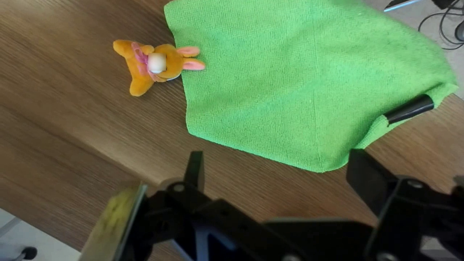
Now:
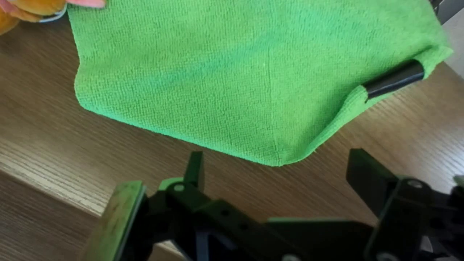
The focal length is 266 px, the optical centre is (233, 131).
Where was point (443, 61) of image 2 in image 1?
[454, 95]
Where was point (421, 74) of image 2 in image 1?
[431, 105]
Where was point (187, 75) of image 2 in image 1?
[257, 110]
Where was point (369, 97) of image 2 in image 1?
[390, 123]
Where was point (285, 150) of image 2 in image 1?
[326, 160]
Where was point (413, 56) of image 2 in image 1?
[425, 92]
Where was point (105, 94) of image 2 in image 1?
[204, 125]
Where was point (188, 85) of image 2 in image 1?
[257, 117]
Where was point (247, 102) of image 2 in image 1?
[298, 127]
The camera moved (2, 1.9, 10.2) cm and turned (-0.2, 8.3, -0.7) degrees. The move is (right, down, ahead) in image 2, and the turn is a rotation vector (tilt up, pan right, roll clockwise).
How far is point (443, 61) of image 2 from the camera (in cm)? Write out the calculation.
In image 1: (454, 95)
Lens distortion: small
Without the rotation = (454, 95) rotated by (0.2, -8.3, 0.7) degrees = (396, 100)
Disparity in x = 396 − 443 = -47 px
Pixels from centre = 396 − 233 = 163 px
Depth = (focal length × move right − pixels from centre × move ahead) / disparity = (266 × 2 − 163 × 10.2) / (-47) = (532 − 1662.6) / (-47) = -1130.6 / (-47) = 24.1 cm
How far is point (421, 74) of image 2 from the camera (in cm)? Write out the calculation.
In image 1: (431, 105)
Lens distortion: small
Without the rotation = (431, 105) rotated by (0.2, -8.3, 0.7) degrees = (377, 108)
Disparity in x = 377 − 421 = -44 px
Pixels from centre = 377 − 233 = 144 px
Depth = (focal length × move right − pixels from centre × move ahead) / disparity = (266 × 2 − 144 × 10.2) / (-44) = (532 − 1468.8) / (-44) = -936.8 / (-44) = 21.3 cm
